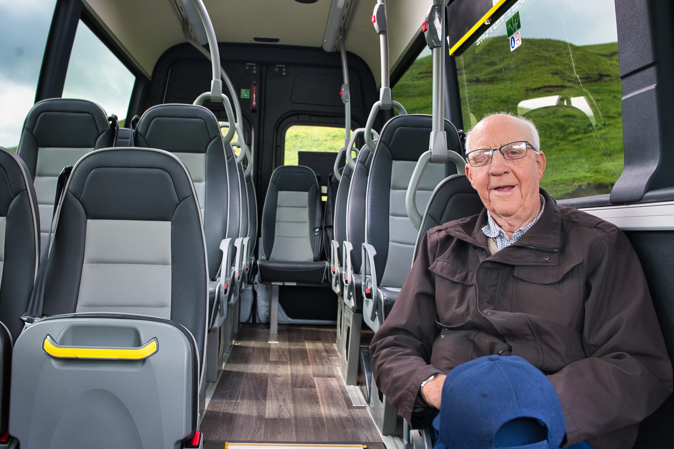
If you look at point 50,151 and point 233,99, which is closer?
point 50,151

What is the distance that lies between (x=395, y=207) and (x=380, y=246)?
23cm

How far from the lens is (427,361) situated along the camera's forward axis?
1355mm

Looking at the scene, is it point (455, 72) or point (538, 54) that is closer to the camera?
point (538, 54)

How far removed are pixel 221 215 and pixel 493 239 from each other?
1624 mm

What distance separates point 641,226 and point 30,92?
11.9ft

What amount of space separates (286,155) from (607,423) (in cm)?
466

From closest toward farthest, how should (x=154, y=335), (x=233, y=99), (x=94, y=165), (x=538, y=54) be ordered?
(x=154, y=335)
(x=94, y=165)
(x=538, y=54)
(x=233, y=99)

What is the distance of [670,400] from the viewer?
3.56 feet

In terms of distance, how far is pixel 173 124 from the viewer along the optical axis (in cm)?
255

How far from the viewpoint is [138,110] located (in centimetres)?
503

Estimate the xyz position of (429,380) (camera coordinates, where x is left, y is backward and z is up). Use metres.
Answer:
(-0.21, -1.09, -0.36)

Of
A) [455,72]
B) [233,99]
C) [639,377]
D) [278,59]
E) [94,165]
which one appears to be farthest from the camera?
[278,59]

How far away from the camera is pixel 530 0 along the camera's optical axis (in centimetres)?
239

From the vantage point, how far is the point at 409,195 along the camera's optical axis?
171 cm

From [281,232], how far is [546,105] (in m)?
2.97

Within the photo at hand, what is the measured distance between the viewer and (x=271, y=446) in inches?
68.2

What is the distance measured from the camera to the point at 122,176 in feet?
4.71

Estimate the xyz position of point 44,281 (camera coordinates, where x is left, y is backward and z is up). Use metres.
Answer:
(0.87, -1.41, -0.17)

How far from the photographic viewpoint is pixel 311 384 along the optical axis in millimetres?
2936

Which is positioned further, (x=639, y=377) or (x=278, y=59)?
(x=278, y=59)

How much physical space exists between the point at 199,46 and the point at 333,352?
2.86 meters

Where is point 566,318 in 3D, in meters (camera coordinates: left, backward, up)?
(-0.55, -1.14, -0.22)
